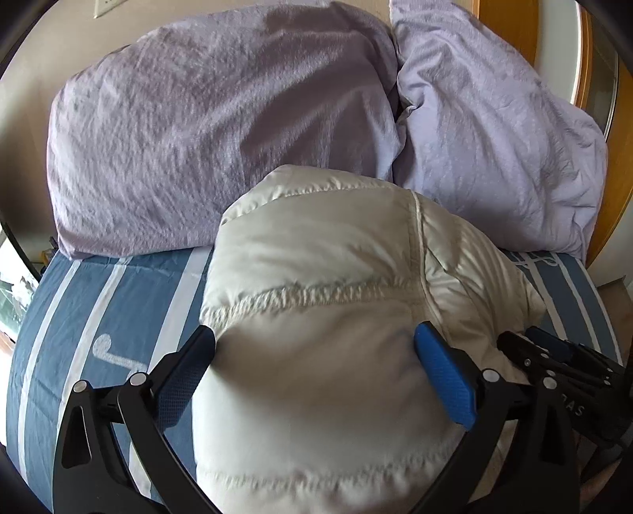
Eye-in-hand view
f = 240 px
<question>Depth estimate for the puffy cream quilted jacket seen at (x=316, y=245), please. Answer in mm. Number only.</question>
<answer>121</answer>
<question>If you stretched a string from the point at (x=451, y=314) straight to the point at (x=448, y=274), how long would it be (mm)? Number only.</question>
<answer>23</answer>
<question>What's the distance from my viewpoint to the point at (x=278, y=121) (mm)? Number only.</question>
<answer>215</answer>
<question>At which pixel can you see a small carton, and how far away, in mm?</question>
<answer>Small carton not found.</answer>
